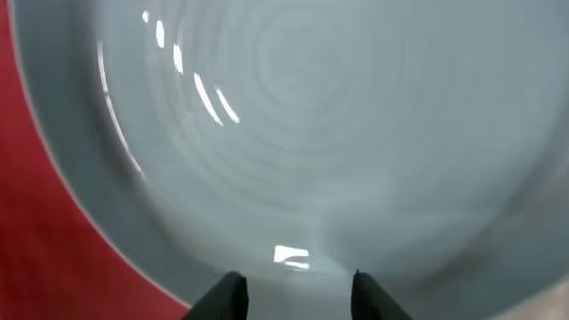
Input: Compute the depth of pixel (233,219) in camera coordinates.
Output: 5.2 in, roughly.
Input: Depth reading at pixel (143,52)?
Output: Roughly 4.9 in from the viewpoint.
Input: Calculate the distance from the plate near (322,108) to pixel (225,121).
Output: Straight line: 1.4 in.
Input: Where along the depth axis is the plate near (322,108), counting from the camera?
Output: 4.4 in or so.
